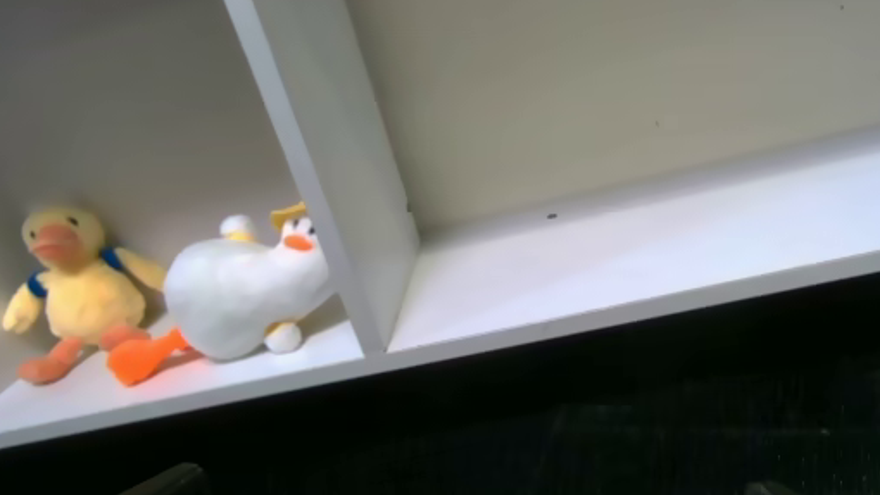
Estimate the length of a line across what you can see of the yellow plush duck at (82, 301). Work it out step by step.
Real size: about 11.2 cm
Edges: (68, 371), (99, 225)
Apparent size = sqrt((99 - 68)^2 + (371 - 225)^2) = 149 px
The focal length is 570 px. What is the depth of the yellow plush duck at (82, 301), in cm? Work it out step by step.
Depth = focal length * real size / apparent size = 570 * 11.2 / 149 = 42.8 cm
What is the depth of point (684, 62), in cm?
42.7
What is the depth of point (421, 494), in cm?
34.5
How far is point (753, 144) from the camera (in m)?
0.458
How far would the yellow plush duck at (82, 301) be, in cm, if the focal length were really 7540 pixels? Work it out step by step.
Depth = focal length * real size / apparent size = 7540 * 11.2 / 149 = 566.8 cm
